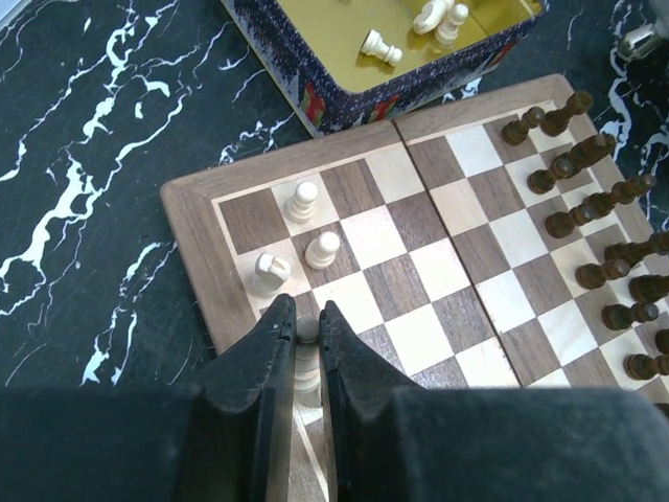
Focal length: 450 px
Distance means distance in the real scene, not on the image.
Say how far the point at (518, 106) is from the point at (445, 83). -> ~5.2cm
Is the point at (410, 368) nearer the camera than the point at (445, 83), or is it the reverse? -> the point at (410, 368)
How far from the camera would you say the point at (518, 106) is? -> ~30.9cm
